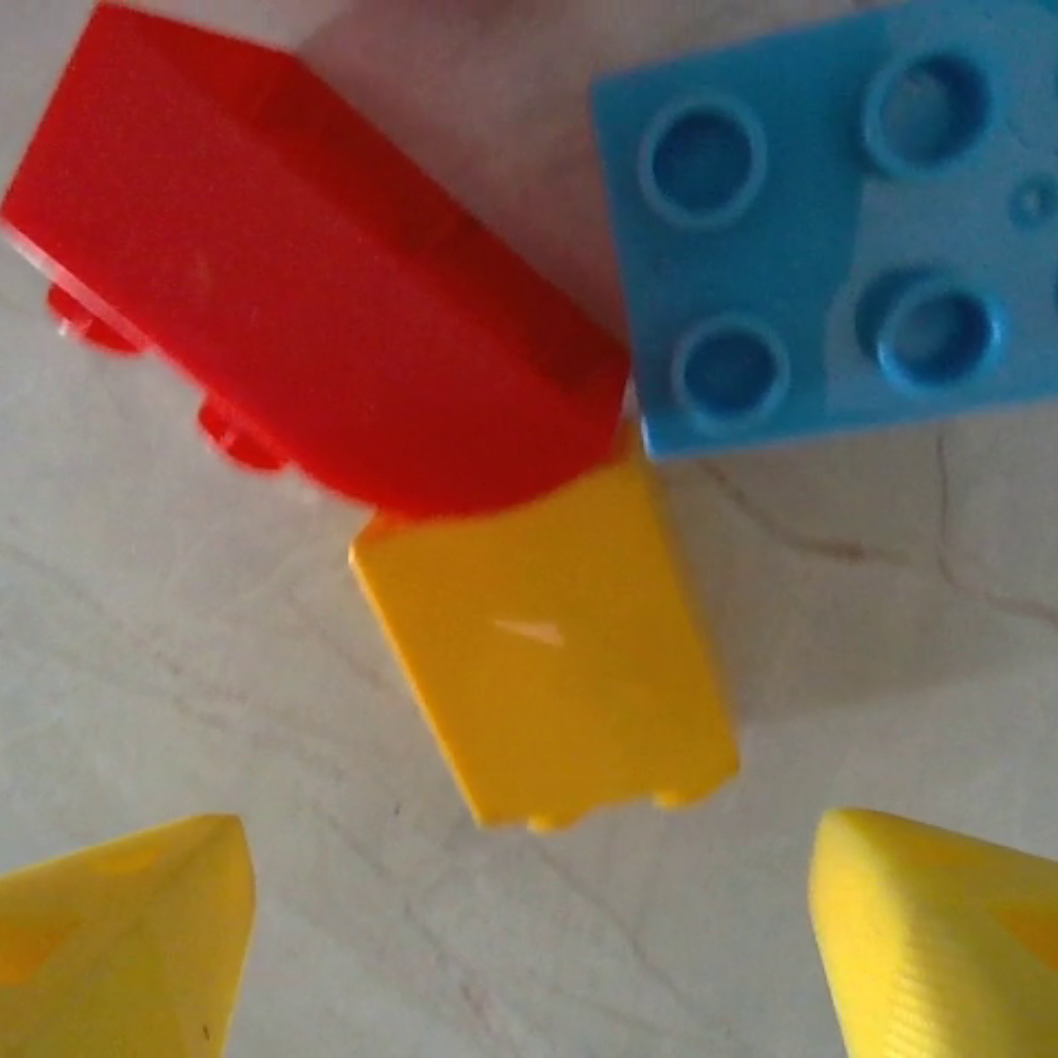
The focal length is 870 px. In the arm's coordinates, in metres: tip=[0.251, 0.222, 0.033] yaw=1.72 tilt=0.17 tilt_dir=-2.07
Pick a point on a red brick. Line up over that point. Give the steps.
Red brick: pixel (305, 364)
Going straight down, the gripper lands at: (536, 813)
Offset right in the picture ≈ -0.015 m
Offset up in the picture ≈ 0.055 m
Picture right, in the arm's axes = (cos(yaw), sin(yaw)) = (cos(1.72), sin(1.72)) = (-0.149, 0.989)
Picture up, in the arm's axes = (-sin(yaw), cos(yaw)) = (-0.989, -0.149)
Move = offset right * picture right + offset up * picture up = -0.015 * (-0.149, 0.989) + 0.055 * (-0.989, -0.149) = (-0.052, -0.023) m
Goal = tip + move = (0.251, 0.222) + (-0.052, -0.023) = (0.199, 0.199) m
Length of the move = sqrt((-0.052)^2 + (-0.023)^2) = 0.057 m
Lined up to begin with (within 0.02 m)? 0.057 >= 0.02, so no
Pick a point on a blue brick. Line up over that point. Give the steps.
Blue brick: pixel (922, 210)
Going straight down, the gripper lands at: (536, 813)
Offset right in the picture ≈ 0.031 m
Offset up in the picture ≈ 0.065 m
Picture right, in the arm's axes = (cos(yaw), sin(yaw)) = (cos(1.72), sin(1.72)) = (-0.149, 0.989)
Picture up, in the arm's axes = (-sin(yaw), cos(yaw)) = (-0.989, -0.149)
Move = offset right * picture right + offset up * picture up = 0.031 * (-0.149, 0.989) + 0.065 * (-0.989, -0.149) = (-0.069, 0.021) m
Goal = tip + move = (0.251, 0.222) + (-0.069, 0.021) = (0.182, 0.243) m
Length of the move = sqrt((-0.069)^2 + 0.021^2) = 0.072 m
Lined up to begin with (within 0.02 m)? 0.072 >= 0.02, so no
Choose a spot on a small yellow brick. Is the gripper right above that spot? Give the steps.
Small yellow brick: pixel (547, 651)
Going straight down, the gripper lands at: (536, 813)
Offset right in the picture ≈ 0.001 m
Offset up in the picture ≈ 0.022 m
Picture right, in the arm's axes = (cos(yaw), sin(yaw)) = (cos(1.72), sin(1.72)) = (-0.149, 0.989)
Picture up, in the arm's axes = (-sin(yaw), cos(yaw)) = (-0.989, -0.149)
Move = offset right * picture right + offset up * picture up = 0.001 * (-0.149, 0.989) + 0.022 * (-0.989, -0.149) = (-0.022, -0.002) m
Goal = tip + move = (0.251, 0.222) + (-0.022, -0.002) = (0.229, 0.220) m
Length of the move = sqrt((-0.022)^2 + (-0.002)^2) = 0.022 m
Lined up (within 0.02 m)? 0.022 >= 0.02, so no
